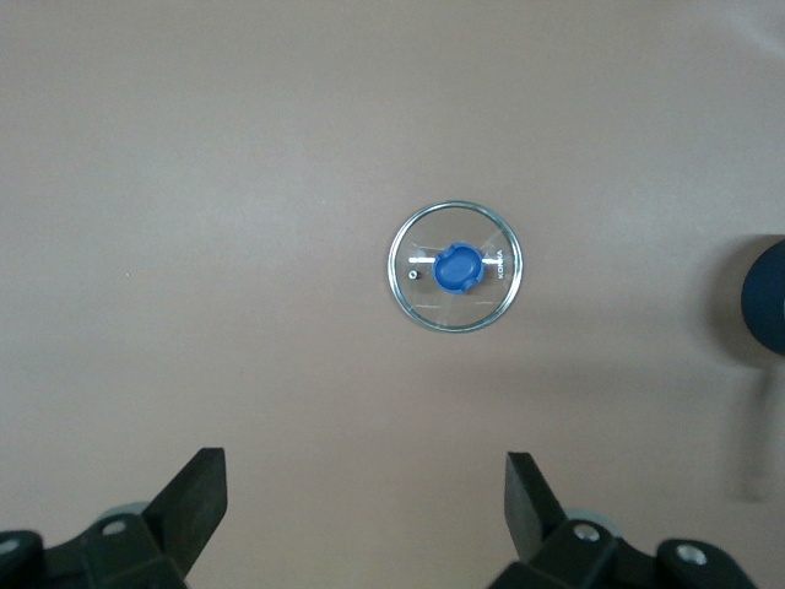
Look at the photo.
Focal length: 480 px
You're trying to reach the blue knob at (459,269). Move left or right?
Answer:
right
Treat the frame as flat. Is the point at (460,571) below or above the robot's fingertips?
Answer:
below
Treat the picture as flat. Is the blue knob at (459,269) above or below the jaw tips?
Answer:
above
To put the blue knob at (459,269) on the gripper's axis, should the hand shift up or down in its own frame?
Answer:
up
